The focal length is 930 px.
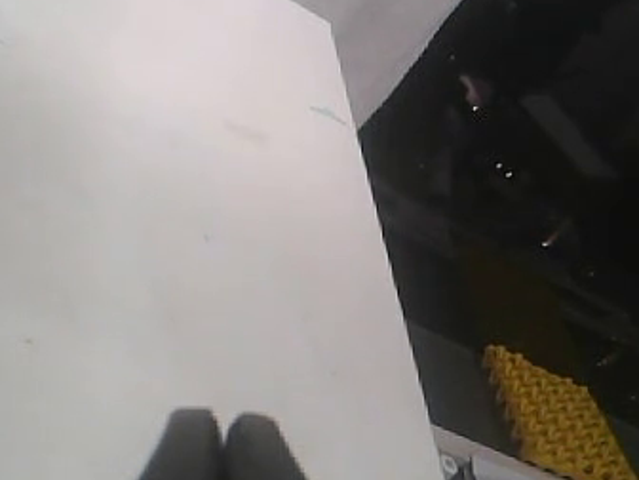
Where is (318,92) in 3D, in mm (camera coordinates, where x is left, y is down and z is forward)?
(1, -101, 641)

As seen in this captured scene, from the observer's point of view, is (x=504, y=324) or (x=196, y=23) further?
(x=504, y=324)

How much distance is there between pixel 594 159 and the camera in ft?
8.364

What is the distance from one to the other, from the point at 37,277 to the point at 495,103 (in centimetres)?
223.0

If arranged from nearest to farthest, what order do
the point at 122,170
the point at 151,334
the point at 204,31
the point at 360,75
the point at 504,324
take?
1. the point at 151,334
2. the point at 122,170
3. the point at 204,31
4. the point at 360,75
5. the point at 504,324

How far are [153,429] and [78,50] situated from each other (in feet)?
0.781

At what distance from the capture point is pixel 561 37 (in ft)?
7.859

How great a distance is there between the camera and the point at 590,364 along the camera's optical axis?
2425 millimetres

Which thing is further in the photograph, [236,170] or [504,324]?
[504,324]

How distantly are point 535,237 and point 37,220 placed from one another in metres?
2.227

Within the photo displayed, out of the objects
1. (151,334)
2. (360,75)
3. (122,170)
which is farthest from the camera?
(360,75)

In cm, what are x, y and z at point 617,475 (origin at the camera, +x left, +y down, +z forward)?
(-61.3, 48.9, 204.0)

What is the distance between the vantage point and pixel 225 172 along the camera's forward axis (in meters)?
0.493

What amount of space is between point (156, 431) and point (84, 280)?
0.071 metres

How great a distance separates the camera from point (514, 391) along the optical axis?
80.18 inches

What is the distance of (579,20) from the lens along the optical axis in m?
2.368

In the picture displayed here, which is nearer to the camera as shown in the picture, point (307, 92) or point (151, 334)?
point (151, 334)

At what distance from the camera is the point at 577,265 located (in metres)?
2.526

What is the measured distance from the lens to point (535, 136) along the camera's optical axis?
252.0 centimetres

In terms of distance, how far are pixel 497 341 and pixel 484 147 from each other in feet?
1.903

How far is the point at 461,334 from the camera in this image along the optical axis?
2.139 metres

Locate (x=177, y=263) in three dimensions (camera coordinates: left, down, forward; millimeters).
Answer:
(63, 11, 414)

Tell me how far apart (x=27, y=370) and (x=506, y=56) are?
7.337 feet
